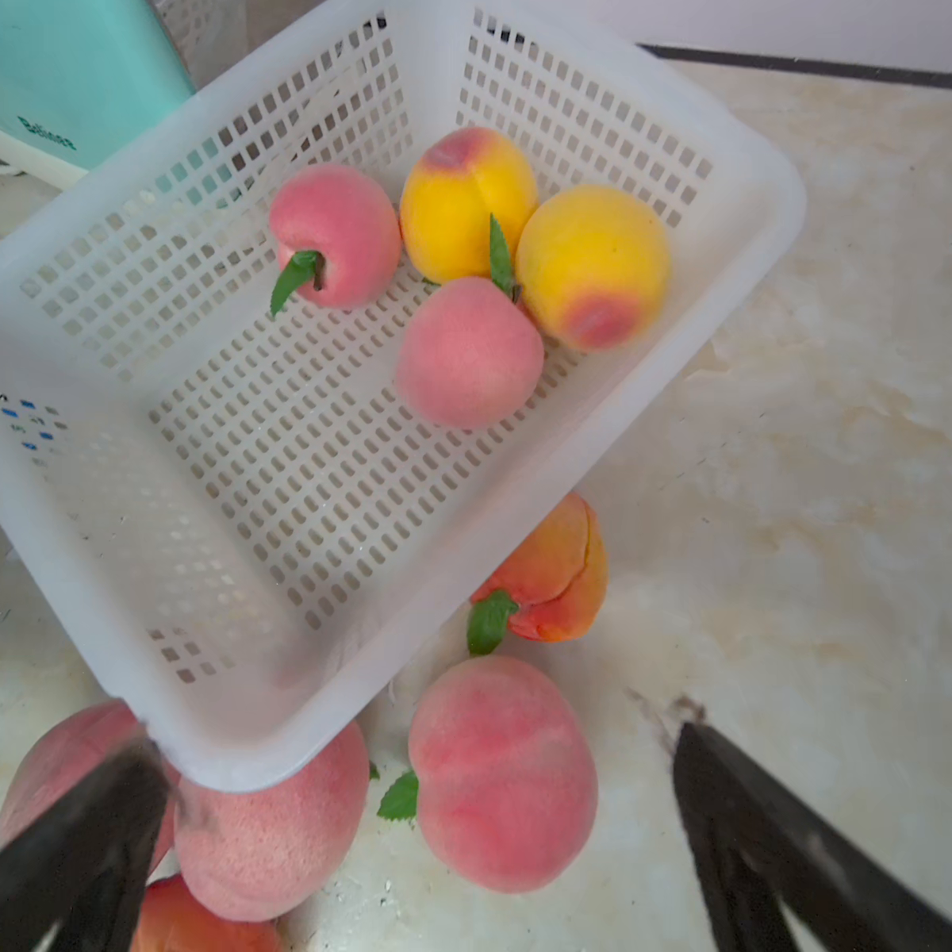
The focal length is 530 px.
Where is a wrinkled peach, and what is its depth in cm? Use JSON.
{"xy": [500, 758], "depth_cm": 20.7}
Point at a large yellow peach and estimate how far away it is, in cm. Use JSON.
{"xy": [469, 183], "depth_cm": 28.9}
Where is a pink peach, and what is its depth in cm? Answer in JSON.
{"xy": [474, 351], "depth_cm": 26.4}
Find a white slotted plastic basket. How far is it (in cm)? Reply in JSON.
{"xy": [252, 530], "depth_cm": 31.0}
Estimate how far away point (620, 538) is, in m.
0.30
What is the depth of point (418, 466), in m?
0.32
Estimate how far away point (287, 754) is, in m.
0.18
